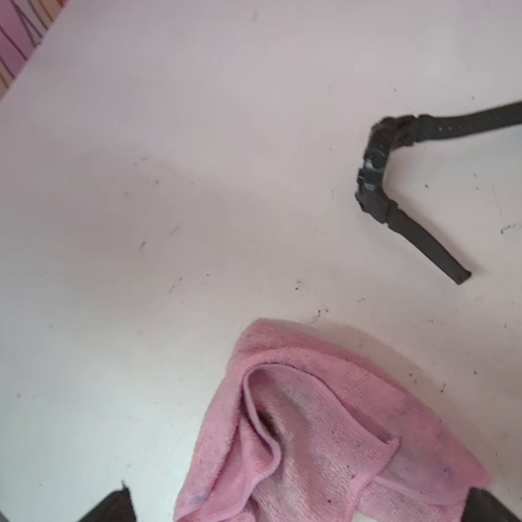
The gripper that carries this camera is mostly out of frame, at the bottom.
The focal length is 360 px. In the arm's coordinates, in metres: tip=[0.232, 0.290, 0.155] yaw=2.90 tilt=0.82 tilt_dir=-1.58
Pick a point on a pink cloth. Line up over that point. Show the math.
Pink cloth: at (317, 443)
Where the gripper would land: (357, 471)
Error right in the image ≈ -0.022 m
Error up in the image ≈ 0.015 m
Image right, in the arm's axes = (cos(yaw), sin(yaw)) = (cos(2.90), sin(2.90)) = (-0.971, 0.239)
Image up, in the arm's axes = (-sin(yaw), cos(yaw)) = (-0.239, -0.971)
Move = error right × image right + error up × image up = -0.022 × (-0.971, 0.239) + 0.015 × (-0.239, -0.971) = (0.018, -0.020) m
New position = tip + move = (0.232, 0.290) + (0.018, -0.020) = (0.250, 0.270) m
Distance to move = √(0.018² + (-0.020)²) = 0.027 m
Lined up before the move (within 0.02 m)? 0.027 ≥ 0.02, so no
